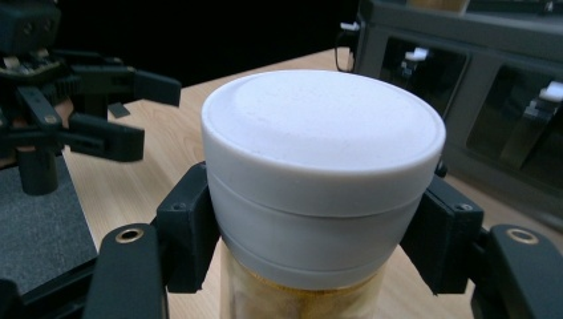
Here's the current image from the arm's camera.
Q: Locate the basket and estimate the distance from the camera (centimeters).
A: I don't see the basket anywhere in the frame.
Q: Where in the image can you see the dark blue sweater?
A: I can't see the dark blue sweater here.
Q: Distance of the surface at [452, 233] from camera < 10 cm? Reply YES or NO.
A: YES.
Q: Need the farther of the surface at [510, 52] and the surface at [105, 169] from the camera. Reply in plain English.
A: That would be the surface at [105, 169].
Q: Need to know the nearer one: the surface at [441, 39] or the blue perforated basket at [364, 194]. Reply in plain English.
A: No blue perforated basket in view, so I can't say.
